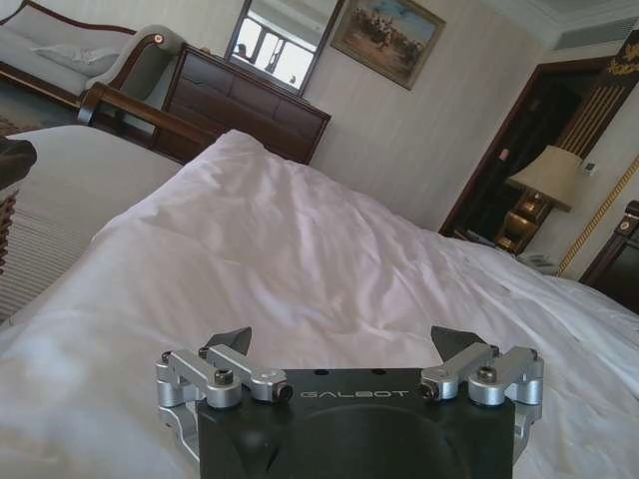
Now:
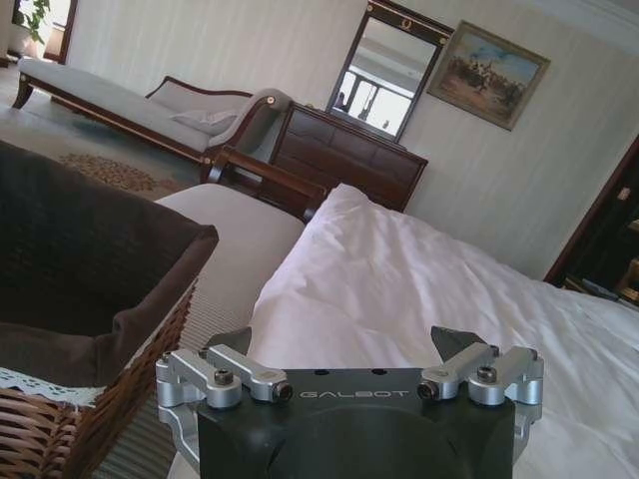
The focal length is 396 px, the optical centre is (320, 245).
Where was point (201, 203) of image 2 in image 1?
[61, 142]
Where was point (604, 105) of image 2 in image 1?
[490, 70]
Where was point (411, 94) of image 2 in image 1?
[316, 47]
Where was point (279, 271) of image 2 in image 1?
[133, 206]
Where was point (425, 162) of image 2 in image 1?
[328, 117]
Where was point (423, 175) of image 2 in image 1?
[327, 130]
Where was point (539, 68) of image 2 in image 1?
[436, 28]
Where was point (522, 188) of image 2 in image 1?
[420, 146]
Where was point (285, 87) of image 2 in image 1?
[176, 27]
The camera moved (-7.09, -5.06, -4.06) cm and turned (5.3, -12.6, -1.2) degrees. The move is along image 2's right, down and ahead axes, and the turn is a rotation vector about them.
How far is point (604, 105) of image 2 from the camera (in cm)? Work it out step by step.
Match in image 1: (490, 70)
Lens distortion: small
With the camera's turn undone = (490, 70) rotated by (-5.3, 12.6, 1.2) degrees = (600, 98)
Disparity in y = 98 − 105 = -7 px, too small to triangulate
Depth ≈ 323.3 cm
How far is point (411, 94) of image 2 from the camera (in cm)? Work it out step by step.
Match in image 1: (316, 47)
Lens distortion: small
With the camera's turn undone = (316, 47) rotated by (-5.3, 12.6, 1.2) degrees = (406, 88)
Disparity in y = 88 − 94 = -6 px, too small to triangulate
Depth ≈ 332.5 cm
